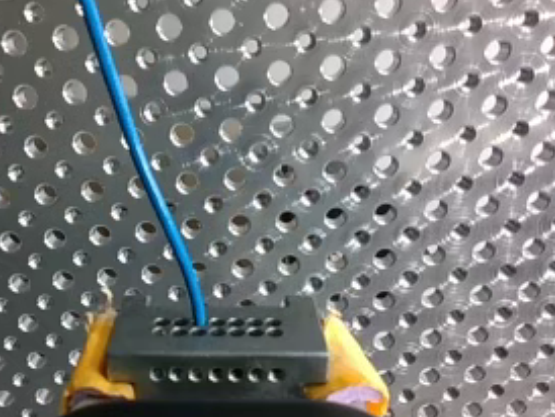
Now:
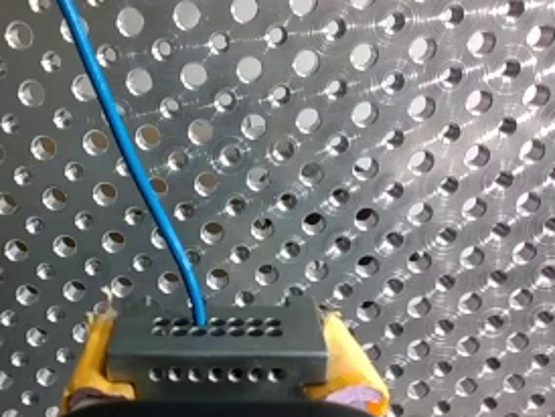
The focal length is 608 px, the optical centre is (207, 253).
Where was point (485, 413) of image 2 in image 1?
[492, 400]
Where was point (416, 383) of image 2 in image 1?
[427, 370]
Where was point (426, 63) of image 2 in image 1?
[445, 69]
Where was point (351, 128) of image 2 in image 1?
[373, 128]
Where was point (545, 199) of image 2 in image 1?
[554, 198]
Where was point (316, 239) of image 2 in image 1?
[337, 233]
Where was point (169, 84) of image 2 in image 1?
[203, 84]
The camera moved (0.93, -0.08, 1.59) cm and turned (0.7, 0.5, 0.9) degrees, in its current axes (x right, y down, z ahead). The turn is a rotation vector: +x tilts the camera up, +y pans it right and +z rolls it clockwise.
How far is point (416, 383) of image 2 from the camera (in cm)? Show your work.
Match in image 1: (427, 370)
Lens distortion: small
With the camera's turn undone = (427, 370) rotated by (-0.7, -0.5, -0.9) degrees = (423, 374)
Parallax in y = 374 - 383 = -9 px, too small to triangulate
Depth ≈ 26.6 cm
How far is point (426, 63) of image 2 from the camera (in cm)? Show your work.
Match in image 1: (445, 69)
Lens distortion: small
With the camera's turn undone = (445, 69) rotated by (-0.7, -0.5, -0.9) degrees = (435, 74)
Parallax in y = 74 - 63 = 11 px
Pixels from centre = 74 - 253 = -179 px
Depth = (focal length × move down - pixels from centre × move ahead) / parallax = (608 × (-0.08) - (-179) × 1.59) / 11 = (-48.64 - (-284.61)) / 11 = 235.97 / 11 = 21.5 cm
